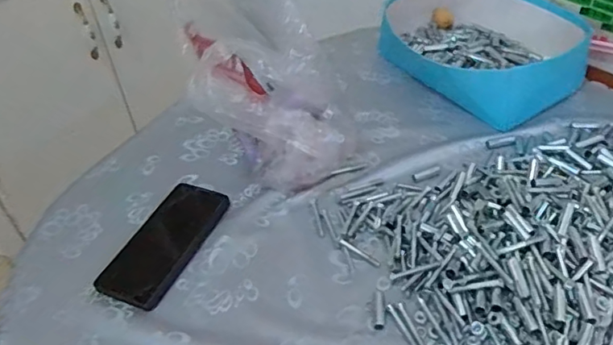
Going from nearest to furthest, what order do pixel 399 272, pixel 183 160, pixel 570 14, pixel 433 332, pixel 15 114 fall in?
pixel 433 332, pixel 399 272, pixel 183 160, pixel 570 14, pixel 15 114

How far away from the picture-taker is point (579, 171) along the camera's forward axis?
612 millimetres

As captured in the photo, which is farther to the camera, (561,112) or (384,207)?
(561,112)

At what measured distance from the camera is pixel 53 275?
593 millimetres

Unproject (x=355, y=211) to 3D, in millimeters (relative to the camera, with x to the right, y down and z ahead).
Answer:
(59, 47, 625)

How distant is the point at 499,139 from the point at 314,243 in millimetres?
303

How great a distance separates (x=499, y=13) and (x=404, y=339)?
24.65 inches

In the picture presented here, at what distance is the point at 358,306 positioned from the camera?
1.770ft

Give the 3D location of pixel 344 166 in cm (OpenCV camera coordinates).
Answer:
(5.0, -0.8, 68.2)

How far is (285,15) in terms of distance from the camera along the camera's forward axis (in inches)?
24.45

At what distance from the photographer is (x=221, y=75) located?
1.876 ft

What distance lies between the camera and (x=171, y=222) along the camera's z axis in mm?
635

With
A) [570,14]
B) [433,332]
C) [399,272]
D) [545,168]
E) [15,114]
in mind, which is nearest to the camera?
[433,332]

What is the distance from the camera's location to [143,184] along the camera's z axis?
0.690 m

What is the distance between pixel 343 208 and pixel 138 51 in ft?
2.974

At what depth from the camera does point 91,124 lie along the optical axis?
1285 mm

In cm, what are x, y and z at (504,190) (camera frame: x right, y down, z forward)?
(23.6, 2.2, 61.1)

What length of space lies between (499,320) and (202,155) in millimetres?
435

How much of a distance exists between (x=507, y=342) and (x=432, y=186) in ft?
0.708

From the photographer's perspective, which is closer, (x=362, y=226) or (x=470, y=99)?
(x=362, y=226)

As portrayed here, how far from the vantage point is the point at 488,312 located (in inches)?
19.99

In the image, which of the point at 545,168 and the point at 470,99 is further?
the point at 470,99

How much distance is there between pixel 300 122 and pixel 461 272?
0.812 feet
